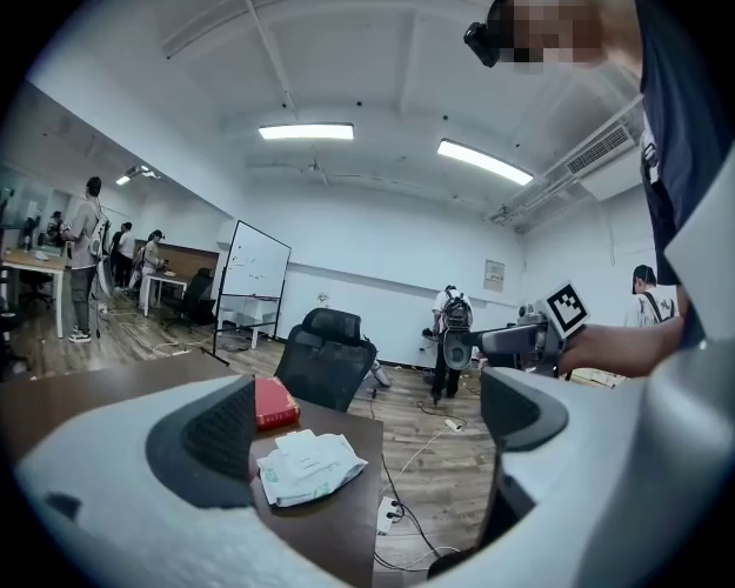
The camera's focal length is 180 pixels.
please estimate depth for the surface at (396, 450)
About 1.13 meters
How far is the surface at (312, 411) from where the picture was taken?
About 0.48 meters
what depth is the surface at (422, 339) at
About 3.05 meters
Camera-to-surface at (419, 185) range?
About 2.59 meters
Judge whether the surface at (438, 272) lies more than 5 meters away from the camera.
No
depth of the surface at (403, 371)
About 2.92 meters
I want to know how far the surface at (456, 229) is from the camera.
About 2.99 meters
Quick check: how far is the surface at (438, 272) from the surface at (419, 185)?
About 1.52 meters
